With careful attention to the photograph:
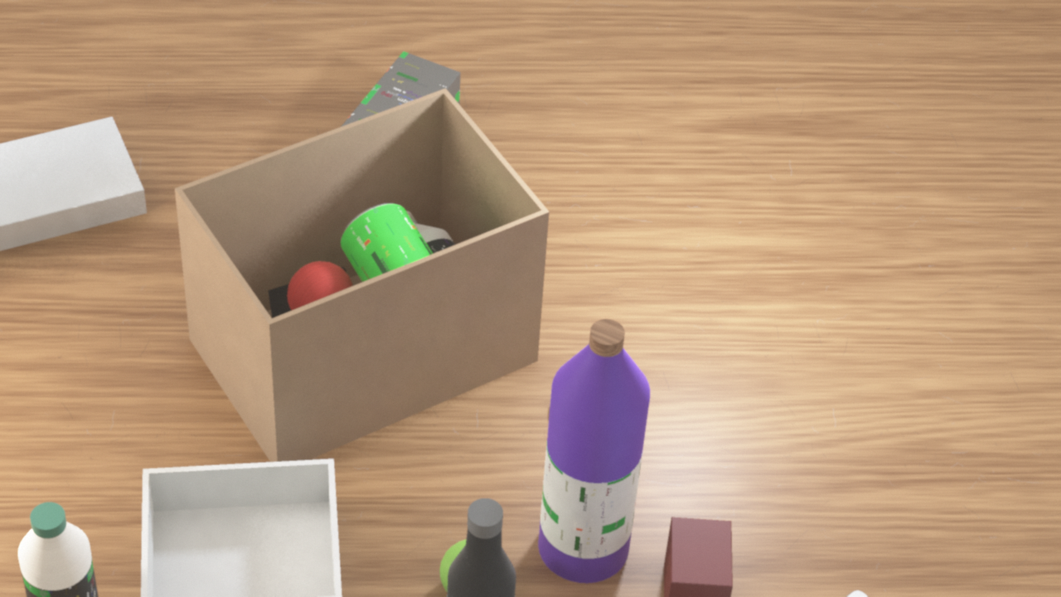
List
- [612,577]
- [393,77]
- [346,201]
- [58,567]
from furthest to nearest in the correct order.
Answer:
[393,77], [346,201], [612,577], [58,567]

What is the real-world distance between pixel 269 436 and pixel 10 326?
1.089 feet

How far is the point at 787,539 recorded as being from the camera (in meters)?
2.149

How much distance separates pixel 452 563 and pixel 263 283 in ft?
1.560

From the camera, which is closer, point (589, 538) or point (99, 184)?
point (589, 538)

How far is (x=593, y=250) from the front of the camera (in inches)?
94.42

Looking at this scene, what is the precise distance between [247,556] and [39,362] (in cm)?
33.1

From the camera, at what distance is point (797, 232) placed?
2.432m

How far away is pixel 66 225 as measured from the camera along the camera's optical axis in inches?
93.21

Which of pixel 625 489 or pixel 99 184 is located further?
pixel 99 184

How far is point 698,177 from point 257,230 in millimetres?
537

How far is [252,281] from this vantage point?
2.268 meters

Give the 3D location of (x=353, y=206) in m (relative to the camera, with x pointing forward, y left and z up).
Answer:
(2.274, 0.182, 0.095)

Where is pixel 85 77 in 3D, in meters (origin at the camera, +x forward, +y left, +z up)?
(2.546, 0.512, 0.255)

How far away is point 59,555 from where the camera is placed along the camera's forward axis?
1.931 metres

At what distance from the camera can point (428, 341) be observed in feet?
7.088

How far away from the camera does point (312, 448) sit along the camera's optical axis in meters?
2.176

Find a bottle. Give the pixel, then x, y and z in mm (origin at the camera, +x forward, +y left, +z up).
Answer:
(593, 458), at (1962, -56, -142)
